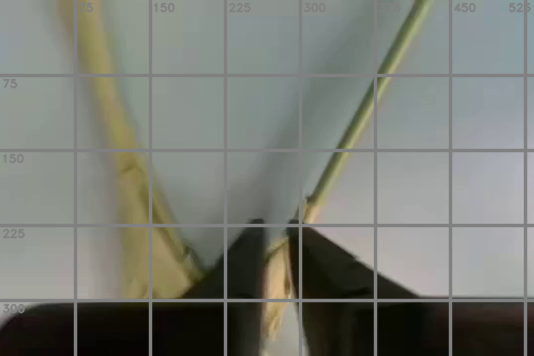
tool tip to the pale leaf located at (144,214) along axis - 2.8 cm
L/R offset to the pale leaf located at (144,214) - 5.7 cm left
